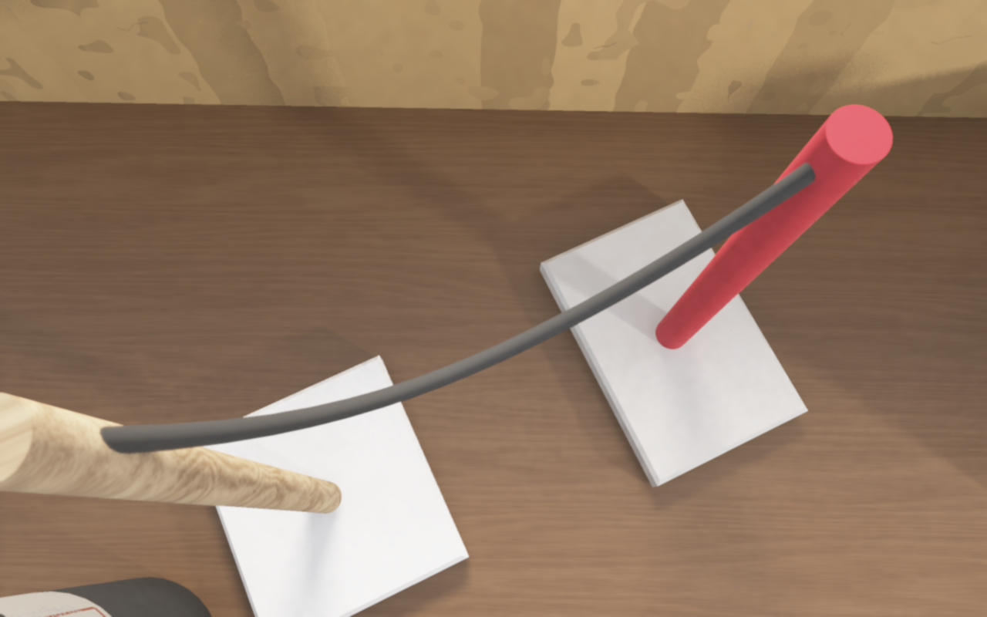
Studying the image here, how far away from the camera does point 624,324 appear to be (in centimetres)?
37.0

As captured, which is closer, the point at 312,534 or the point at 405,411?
the point at 312,534

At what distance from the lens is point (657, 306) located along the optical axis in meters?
0.37

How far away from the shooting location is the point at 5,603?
23.6 centimetres

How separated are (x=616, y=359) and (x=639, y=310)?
0.03m

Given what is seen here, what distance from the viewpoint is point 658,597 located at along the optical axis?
1.142ft

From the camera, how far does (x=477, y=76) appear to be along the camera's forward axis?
0.39m

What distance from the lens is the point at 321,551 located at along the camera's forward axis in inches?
13.35

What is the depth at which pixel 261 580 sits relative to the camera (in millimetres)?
336

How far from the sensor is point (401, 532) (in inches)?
13.45

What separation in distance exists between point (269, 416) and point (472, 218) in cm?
23.9

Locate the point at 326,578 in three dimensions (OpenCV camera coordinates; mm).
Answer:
(-76, 123, 336)

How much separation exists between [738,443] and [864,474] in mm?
68

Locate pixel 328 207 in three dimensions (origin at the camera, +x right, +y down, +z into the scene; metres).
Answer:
(-0.090, -0.055, 0.403)

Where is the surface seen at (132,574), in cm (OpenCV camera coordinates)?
(-17.1, 12.6, 35.0)

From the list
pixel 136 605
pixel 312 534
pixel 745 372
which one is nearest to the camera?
pixel 136 605

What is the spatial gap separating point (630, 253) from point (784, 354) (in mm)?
95

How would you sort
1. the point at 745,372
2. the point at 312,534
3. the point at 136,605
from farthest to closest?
the point at 745,372
the point at 312,534
the point at 136,605

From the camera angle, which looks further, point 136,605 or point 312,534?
point 312,534

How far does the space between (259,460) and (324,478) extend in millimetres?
32

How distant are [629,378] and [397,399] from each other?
17.9 cm

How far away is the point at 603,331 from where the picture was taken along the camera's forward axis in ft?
1.21

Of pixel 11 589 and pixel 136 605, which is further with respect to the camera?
pixel 11 589
